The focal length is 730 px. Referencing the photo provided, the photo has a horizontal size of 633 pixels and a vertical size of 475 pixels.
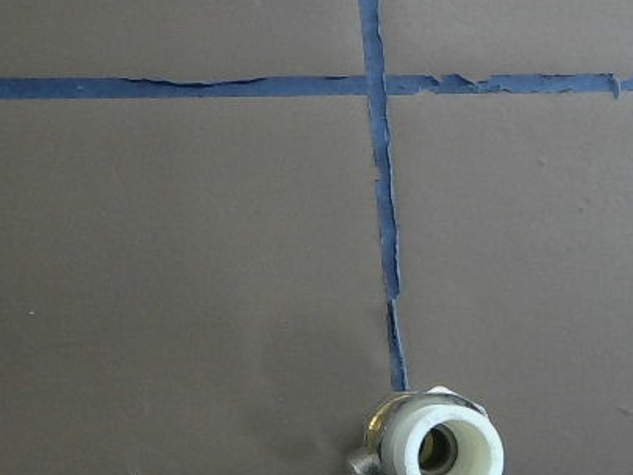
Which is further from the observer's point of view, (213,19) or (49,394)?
(213,19)

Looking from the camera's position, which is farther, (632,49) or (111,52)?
(632,49)

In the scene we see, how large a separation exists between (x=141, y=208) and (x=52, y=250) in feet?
0.133

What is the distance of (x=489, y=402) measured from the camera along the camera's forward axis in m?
0.326

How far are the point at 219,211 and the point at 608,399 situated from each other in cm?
20.1

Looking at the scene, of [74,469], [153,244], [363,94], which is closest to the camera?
[74,469]

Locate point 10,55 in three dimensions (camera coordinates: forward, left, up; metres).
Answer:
(0.339, 0.135, 0.081)

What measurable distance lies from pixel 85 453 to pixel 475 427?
166 millimetres

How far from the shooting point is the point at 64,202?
328 millimetres

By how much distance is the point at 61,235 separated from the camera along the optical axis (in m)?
0.325

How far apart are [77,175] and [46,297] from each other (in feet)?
0.179

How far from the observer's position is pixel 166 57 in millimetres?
346

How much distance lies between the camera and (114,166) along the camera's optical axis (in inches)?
13.13

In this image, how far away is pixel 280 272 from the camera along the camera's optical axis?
33.0cm

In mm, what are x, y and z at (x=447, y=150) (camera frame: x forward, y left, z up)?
(350, -64, 42)

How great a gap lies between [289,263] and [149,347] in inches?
2.76

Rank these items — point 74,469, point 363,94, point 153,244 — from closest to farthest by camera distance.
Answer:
point 74,469, point 153,244, point 363,94

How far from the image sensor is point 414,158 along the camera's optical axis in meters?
0.347

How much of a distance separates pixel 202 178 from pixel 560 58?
19.0cm

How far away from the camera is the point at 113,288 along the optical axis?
322 mm

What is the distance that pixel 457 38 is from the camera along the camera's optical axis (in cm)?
36.2

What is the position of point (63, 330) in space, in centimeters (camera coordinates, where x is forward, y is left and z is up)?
(31.7, 10.6, -3.9)
